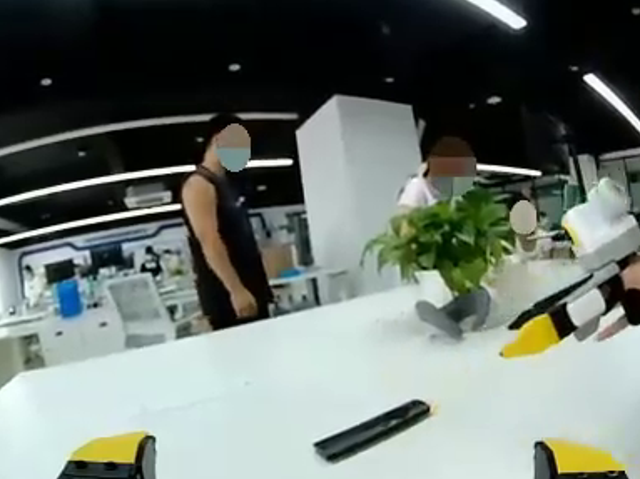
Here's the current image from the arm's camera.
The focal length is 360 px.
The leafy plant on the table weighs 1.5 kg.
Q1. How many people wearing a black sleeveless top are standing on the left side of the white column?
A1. There is one person in a black sleeveless top standing there.

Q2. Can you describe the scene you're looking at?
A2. I'm looking across a white tabletop in an open office with a dark ceiling and long strip lights. A slim black object lies on the table near me, with a leafy plant and a yellow-tipped gripper further back. People are standing beyond the table, and there are desks and a white chair in the background.

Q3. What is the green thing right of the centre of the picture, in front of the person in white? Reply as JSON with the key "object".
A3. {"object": "leafy plant"}

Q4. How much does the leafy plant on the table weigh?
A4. The leafy plant weighs 1.5 kg.

Q5. Using depth, how far is the surface at (x=117, y=284) from the potted plant seen at (x=445, y=237)? Report lengths in m.
A5. 1.91 meters

